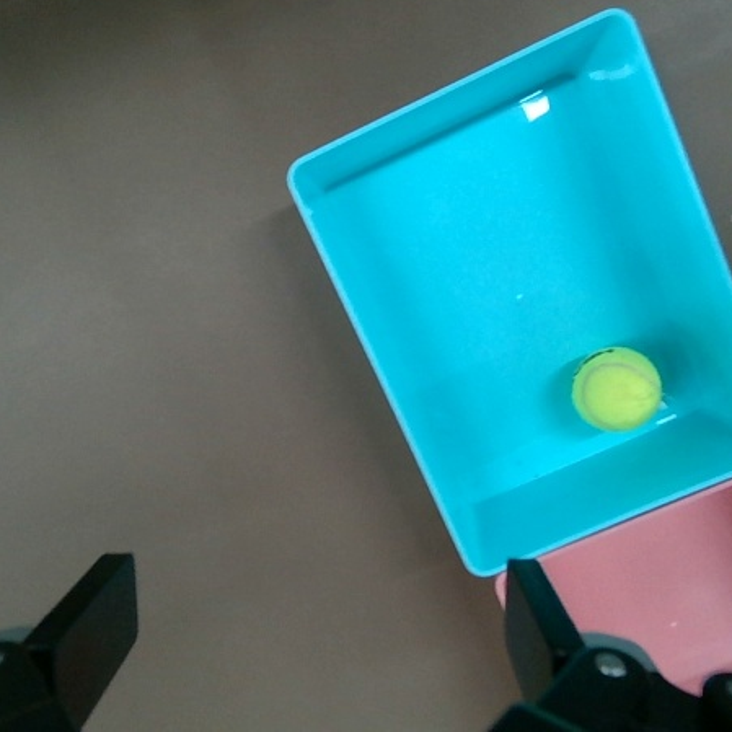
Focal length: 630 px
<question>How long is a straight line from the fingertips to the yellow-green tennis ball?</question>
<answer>Approximately 36.6 centimeters.</answer>
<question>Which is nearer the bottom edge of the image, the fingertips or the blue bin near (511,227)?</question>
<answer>The fingertips.</answer>
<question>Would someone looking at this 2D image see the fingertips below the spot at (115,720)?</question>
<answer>No.</answer>
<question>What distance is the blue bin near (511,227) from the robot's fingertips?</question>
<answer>Approximately 40.2 centimeters.</answer>
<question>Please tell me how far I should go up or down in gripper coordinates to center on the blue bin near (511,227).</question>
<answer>Up: 11.3 centimeters.</answer>
